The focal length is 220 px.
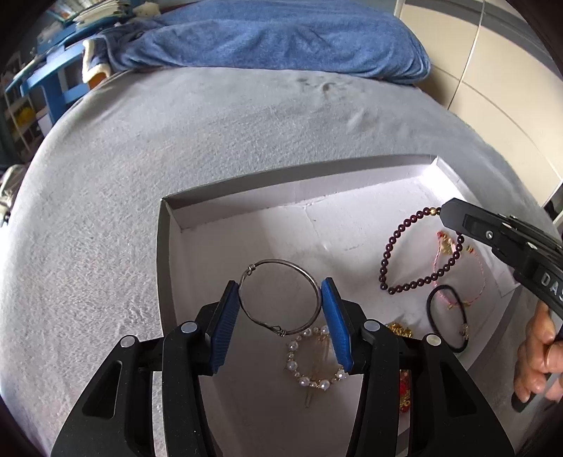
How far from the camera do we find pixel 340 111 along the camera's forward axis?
1.068ft

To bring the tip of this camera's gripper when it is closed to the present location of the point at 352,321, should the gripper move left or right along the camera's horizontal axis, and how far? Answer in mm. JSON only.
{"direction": "right", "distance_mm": 30}

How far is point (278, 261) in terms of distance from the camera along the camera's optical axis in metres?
0.145

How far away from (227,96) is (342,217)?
30.5cm

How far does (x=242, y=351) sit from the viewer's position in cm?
11.0

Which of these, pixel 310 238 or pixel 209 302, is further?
pixel 310 238

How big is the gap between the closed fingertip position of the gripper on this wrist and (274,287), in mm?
7

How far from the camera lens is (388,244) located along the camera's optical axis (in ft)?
0.517

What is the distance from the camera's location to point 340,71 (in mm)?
598

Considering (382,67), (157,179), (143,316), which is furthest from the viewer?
(382,67)

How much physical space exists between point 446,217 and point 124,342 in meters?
0.186

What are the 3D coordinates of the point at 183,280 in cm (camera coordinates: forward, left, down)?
(12.2, 6.1, 2.9)

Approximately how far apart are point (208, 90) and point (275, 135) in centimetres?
22.7

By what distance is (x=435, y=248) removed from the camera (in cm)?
16.6

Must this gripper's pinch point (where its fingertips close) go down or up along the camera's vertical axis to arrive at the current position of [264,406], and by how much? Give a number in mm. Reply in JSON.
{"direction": "down", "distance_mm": 61}

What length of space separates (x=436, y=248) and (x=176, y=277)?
0.212 metres

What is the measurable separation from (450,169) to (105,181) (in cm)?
39.8

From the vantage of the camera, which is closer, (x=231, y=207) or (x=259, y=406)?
(x=259, y=406)

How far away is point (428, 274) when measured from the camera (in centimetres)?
14.8

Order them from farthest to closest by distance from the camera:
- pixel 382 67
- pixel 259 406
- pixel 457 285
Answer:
pixel 382 67 > pixel 457 285 > pixel 259 406

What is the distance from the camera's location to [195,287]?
0.128 metres

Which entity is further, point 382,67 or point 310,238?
point 382,67

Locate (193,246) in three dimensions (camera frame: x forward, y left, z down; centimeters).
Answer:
(14.4, 6.2, 1.0)

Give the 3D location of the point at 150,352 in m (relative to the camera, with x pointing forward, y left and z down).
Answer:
(0.065, 0.052, 0.047)

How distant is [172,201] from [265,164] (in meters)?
0.112

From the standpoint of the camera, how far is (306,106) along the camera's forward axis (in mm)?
317

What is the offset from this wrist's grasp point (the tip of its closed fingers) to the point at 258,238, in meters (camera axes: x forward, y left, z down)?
(0.024, 0.017, -0.030)
